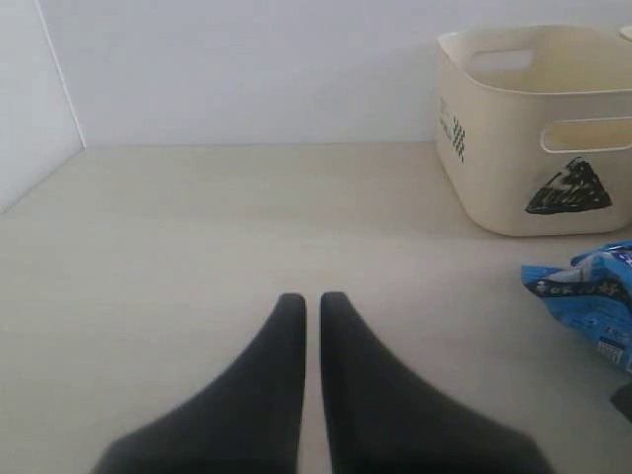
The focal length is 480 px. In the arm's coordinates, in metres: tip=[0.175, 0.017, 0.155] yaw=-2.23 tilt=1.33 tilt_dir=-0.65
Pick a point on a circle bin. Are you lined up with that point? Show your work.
Circle bin: at (534, 130)
Spot straight below the gripper: below the picture
Offset right in the picture ≈ 0.166 m
Offset up in the picture ≈ 0.272 m
Picture right, in the arm's axes = (cos(yaw), sin(yaw)) = (cos(-2.23), sin(-2.23)) = (-0.612, -0.790)
Picture up, in the arm's axes = (-sin(yaw), cos(yaw)) = (0.790, -0.612)
Move = offset right × picture right + offset up × picture up = 0.166 × (-0.612, -0.790) + 0.272 × (0.790, -0.612) = (0.113, -0.298) m
Goal = tip + move = (0.175, 0.017) + (0.113, -0.298) = (0.288, -0.281) m
Length of the move = √(0.113² + (-0.298)²) = 0.319 m
Lined up (within 0.02 m)? 0.319 ≥ 0.02, so no
